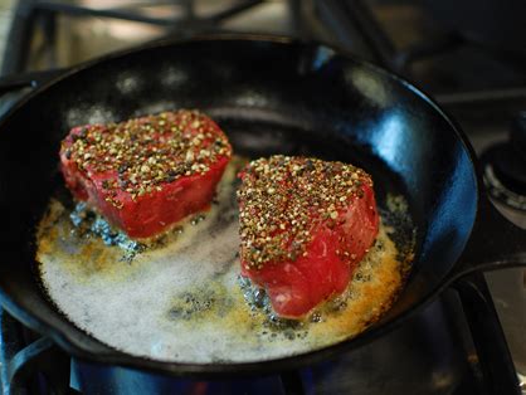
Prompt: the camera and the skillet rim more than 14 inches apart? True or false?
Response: true

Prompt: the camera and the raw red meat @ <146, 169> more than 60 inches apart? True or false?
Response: false

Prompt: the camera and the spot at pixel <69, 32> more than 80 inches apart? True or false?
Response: false

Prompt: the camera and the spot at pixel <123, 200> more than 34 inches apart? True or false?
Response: false

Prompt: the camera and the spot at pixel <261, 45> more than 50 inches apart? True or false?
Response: false

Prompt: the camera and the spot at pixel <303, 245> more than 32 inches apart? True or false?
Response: false

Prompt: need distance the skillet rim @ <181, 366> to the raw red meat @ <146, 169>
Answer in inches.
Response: 7 inches

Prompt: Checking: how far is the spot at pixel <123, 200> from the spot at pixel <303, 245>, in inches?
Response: 5 inches

